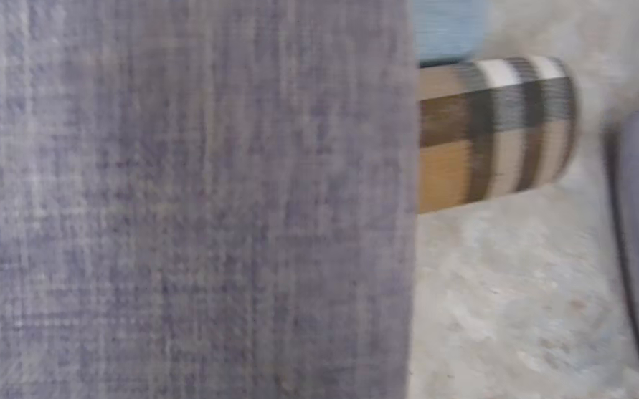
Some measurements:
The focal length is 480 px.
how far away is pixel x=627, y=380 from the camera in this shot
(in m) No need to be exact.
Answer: about 0.34 meters
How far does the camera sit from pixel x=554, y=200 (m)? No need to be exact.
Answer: about 0.33 meters
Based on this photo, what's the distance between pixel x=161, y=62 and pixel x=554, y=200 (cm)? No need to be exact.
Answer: about 30 centimeters
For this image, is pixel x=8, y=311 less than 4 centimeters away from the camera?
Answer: no
